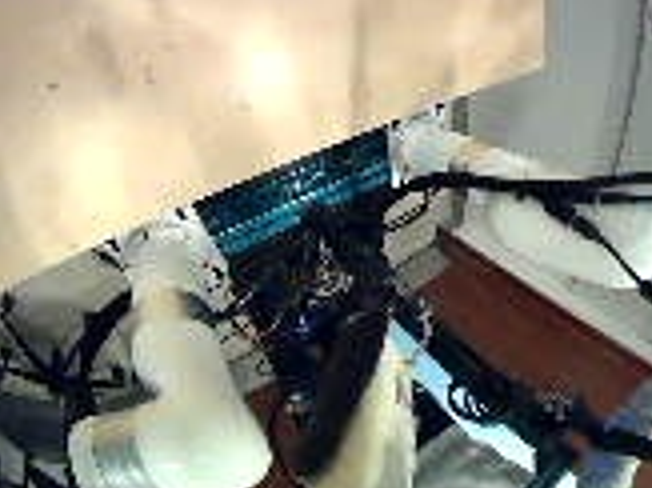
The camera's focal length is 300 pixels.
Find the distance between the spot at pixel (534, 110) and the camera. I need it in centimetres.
97.1cm
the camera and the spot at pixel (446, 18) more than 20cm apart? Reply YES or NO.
YES
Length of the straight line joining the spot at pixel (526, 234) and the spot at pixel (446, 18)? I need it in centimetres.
34.4cm
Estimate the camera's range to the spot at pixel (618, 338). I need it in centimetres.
102.7cm
